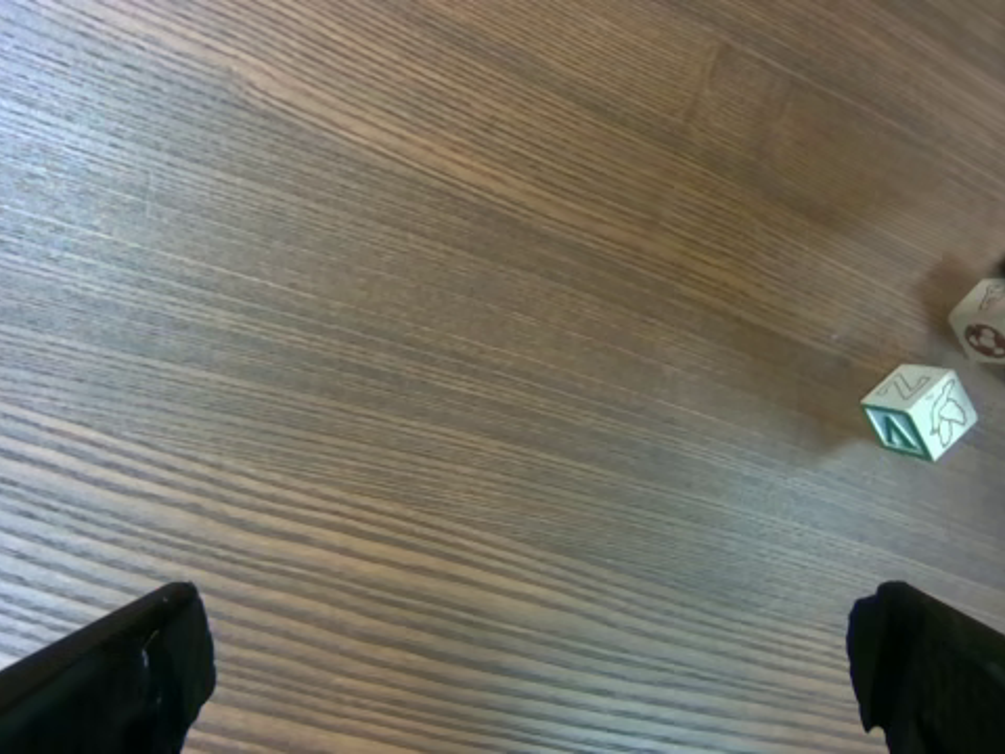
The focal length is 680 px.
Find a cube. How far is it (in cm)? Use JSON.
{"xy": [920, 409], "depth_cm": 28.9}
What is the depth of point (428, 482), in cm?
26.0
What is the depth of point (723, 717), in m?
0.31
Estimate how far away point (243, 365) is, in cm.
23.6
